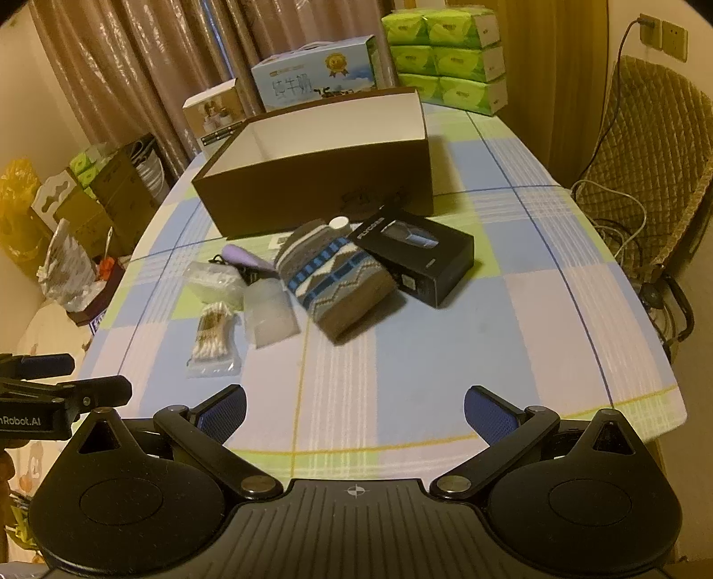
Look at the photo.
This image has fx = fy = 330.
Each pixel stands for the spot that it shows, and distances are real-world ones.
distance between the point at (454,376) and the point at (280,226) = 13.3 in
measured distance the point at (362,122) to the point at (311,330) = 16.9 in
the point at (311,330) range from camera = 14.2 in
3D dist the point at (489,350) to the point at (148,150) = 68.1 in
